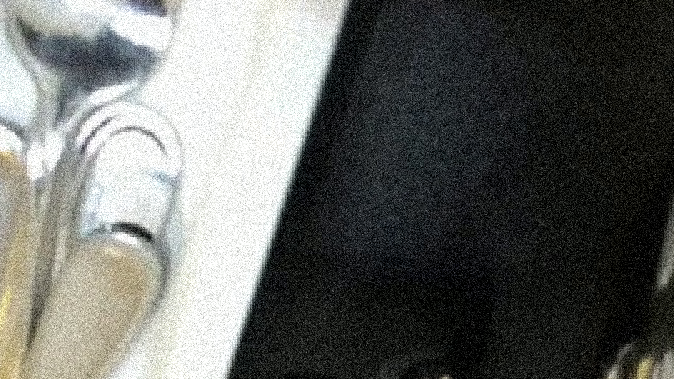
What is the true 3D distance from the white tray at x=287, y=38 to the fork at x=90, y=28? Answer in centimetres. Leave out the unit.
3.3
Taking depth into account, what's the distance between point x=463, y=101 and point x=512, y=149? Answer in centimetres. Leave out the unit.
1.4
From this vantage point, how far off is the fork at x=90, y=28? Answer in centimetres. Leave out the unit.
14.6
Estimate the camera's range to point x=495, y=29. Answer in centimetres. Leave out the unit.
14.9
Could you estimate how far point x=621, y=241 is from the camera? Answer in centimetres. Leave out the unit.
15.9
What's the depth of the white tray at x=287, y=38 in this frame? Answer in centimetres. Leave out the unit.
14.6
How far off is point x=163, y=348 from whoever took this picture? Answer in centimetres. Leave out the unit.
16.3
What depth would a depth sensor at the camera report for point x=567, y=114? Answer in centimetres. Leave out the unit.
15.3
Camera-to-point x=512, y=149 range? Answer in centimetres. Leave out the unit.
15.5
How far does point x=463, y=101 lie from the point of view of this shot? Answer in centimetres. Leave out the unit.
15.3
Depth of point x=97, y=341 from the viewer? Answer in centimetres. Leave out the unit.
16.2
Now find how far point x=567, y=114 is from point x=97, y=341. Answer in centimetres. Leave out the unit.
10.3
